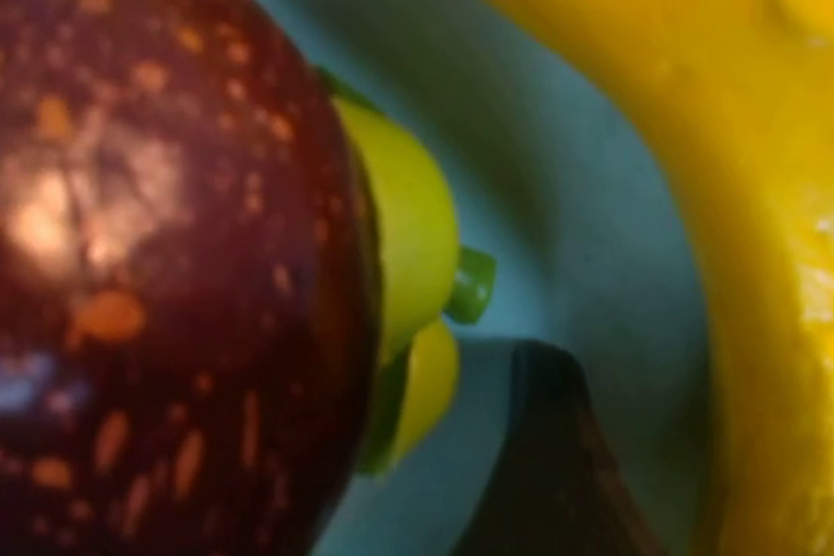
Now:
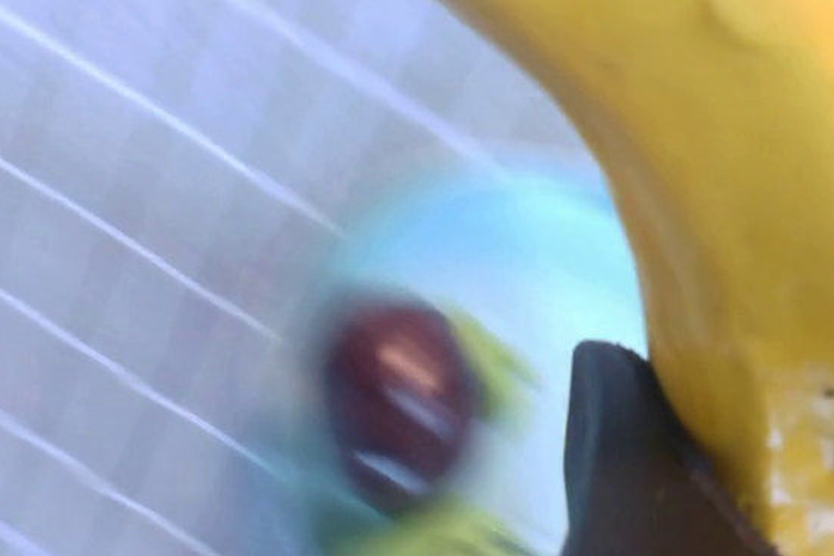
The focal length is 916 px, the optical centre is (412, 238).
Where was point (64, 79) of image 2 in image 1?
out of view
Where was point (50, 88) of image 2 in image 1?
out of view
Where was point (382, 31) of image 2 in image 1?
out of view
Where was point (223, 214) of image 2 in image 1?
out of view
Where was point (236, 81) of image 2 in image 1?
out of view
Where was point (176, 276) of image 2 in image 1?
out of view
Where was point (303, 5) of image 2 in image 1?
out of view
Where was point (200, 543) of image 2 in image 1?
out of view
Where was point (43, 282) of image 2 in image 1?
out of view
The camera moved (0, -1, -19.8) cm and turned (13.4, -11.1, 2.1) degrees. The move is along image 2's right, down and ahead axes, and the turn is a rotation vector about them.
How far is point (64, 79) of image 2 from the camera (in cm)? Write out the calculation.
In image 1: out of view, so can't triangulate
Depth ≈ 31.8 cm
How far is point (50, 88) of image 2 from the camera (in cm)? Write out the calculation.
In image 1: out of view, so can't triangulate
Depth ≈ 32.0 cm
